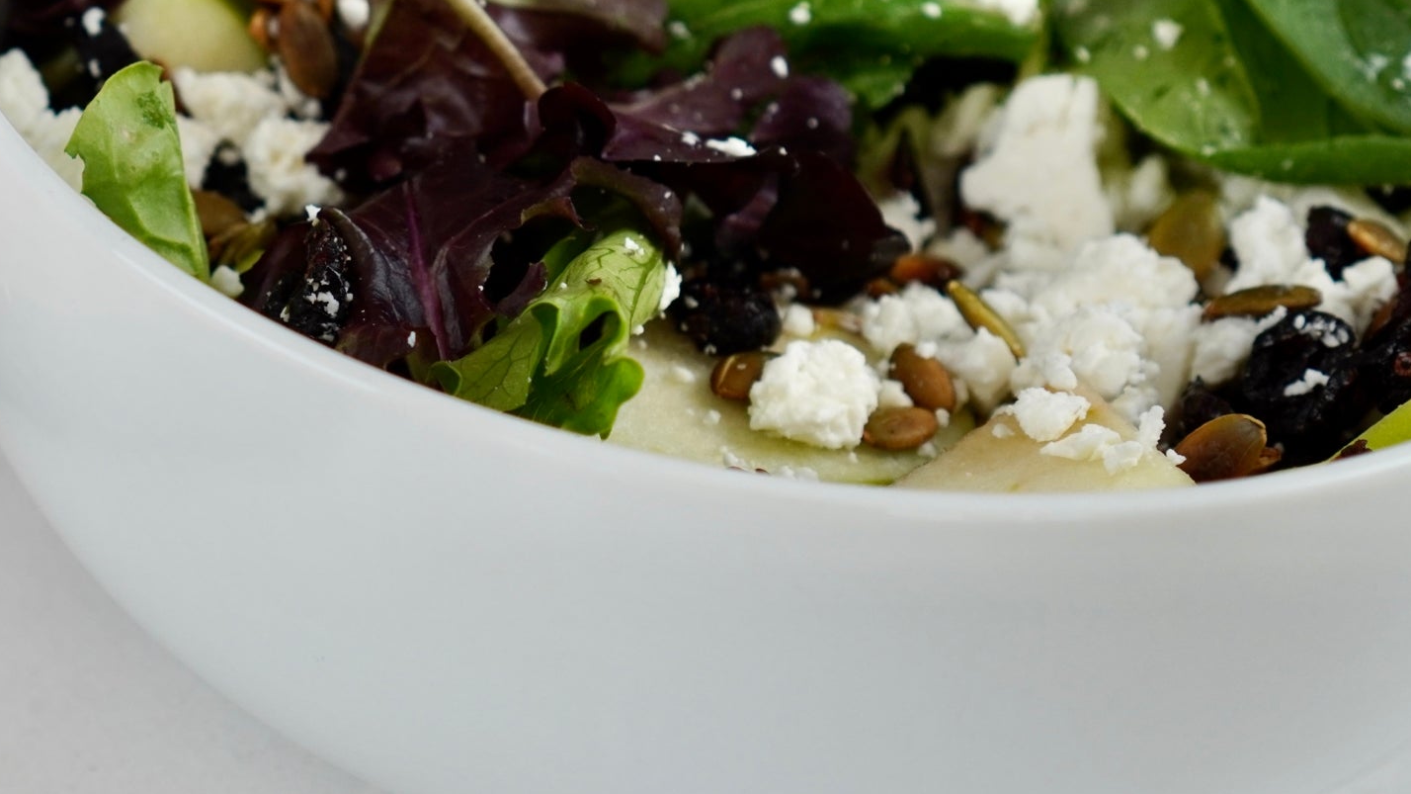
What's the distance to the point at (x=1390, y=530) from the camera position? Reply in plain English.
I'd say 0.305 metres.

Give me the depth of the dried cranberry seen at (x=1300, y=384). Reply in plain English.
Approximately 0.348 metres.

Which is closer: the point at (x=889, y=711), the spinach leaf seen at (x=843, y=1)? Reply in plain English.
The point at (x=889, y=711) is nearer.

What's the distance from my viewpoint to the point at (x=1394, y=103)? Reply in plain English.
Looks like 0.384 metres.

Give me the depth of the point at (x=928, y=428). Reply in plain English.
About 0.345 metres.

